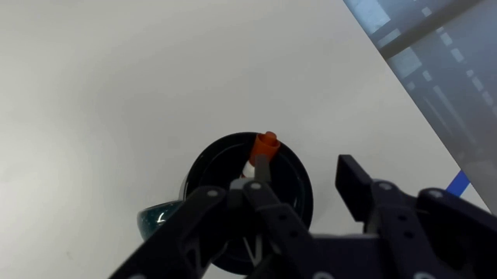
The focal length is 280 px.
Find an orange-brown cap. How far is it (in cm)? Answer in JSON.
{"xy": [266, 143], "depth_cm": 21.8}
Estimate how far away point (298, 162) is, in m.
0.227
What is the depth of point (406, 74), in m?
1.427
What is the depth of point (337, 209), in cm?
34.0
